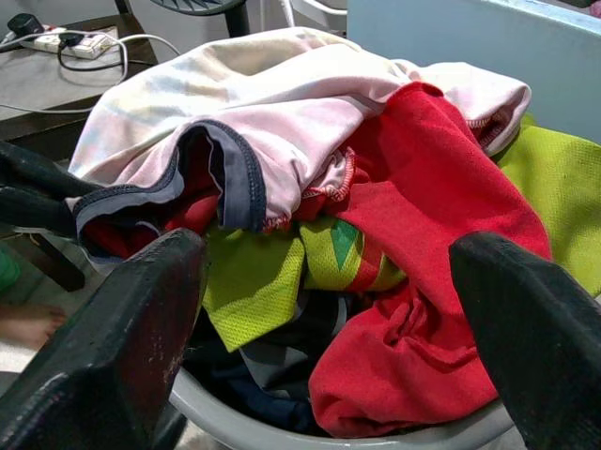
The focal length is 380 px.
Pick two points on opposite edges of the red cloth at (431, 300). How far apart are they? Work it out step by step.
Real span ≈ 18.5 cm
Endpoints: (420, 422), (449, 103)
Apparent span = √((449 - 420)² + (422 - 103)²) = 320 px
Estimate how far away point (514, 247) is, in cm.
8.3
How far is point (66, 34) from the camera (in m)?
0.77
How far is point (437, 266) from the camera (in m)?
0.21
